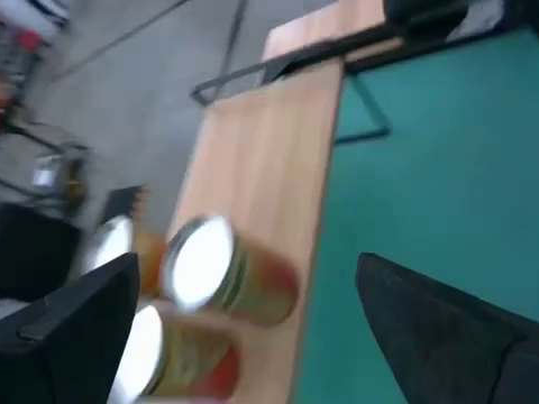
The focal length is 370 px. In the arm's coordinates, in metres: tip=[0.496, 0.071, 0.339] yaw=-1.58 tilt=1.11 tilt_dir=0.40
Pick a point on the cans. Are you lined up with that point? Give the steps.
Cans: pixel (225, 275)
Where the gripper would land if lowered vertically: (463, 394)
Error right in the image ≈ -0.080 m
Error up in the image ≈ 0.052 m
Image right, in the arm's axes = (cos(yaw), sin(yaw)) = (cos(-1.58), sin(-1.58)) = (-0.009, -1.000)
Image up, in the arm's axes = (-sin(yaw), cos(yaw)) = (1.000, -0.009)
Move = error right × image right + error up × image up = -0.080 × (-0.009, -1.000) + 0.052 × (1.000, -0.009) = (0.053, 0.080) m
New position = tip + move = (0.496, 0.071) + (0.053, 0.080) = (0.549, 0.151) m
Length of the move = √(0.053² + 0.080²) = 0.096 m
Lined up (within 0.02 m)? 0.096 ≥ 0.02, so no
